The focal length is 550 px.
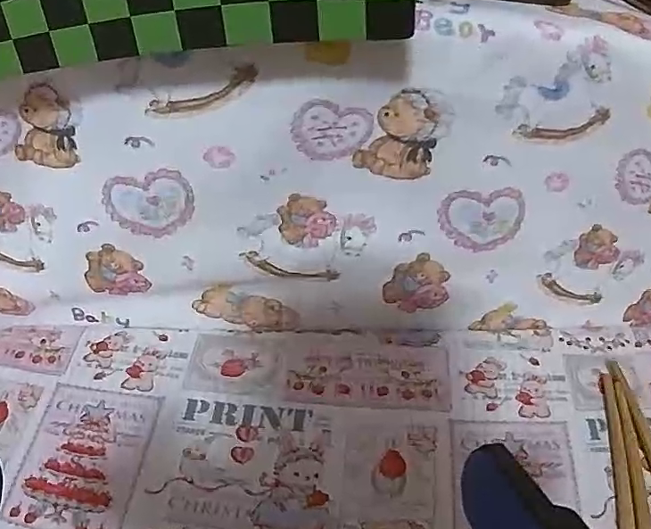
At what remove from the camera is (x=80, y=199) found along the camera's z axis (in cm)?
20.3

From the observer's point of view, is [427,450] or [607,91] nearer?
[607,91]

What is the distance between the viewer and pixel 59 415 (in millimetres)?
216

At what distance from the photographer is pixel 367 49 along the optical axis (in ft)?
0.558

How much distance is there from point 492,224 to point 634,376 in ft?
0.361

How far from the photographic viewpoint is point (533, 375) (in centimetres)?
23.8

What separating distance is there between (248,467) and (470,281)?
125 mm

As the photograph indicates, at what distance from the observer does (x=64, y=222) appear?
21.0 cm

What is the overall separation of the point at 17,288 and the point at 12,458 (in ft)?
0.275

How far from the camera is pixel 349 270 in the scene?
9.27 inches

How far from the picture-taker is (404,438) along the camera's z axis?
0.701ft

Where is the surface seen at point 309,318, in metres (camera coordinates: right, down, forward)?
(-0.008, 0.025, 0.256)

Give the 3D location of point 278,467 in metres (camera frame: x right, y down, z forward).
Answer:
(-0.017, 0.079, 0.203)

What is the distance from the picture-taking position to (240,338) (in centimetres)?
25.3

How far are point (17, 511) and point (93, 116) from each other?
0.159 m

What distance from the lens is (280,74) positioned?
0.174m

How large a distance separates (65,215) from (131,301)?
5.4 cm

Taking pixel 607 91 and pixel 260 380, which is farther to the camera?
pixel 260 380

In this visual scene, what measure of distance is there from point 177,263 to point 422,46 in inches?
5.25

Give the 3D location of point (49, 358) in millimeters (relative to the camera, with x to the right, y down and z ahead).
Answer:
(-134, 46, 240)

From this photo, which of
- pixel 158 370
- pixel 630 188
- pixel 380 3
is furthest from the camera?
pixel 158 370

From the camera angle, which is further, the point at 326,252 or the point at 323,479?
the point at 326,252

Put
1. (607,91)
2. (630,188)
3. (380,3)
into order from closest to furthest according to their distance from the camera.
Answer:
1. (380,3)
2. (607,91)
3. (630,188)
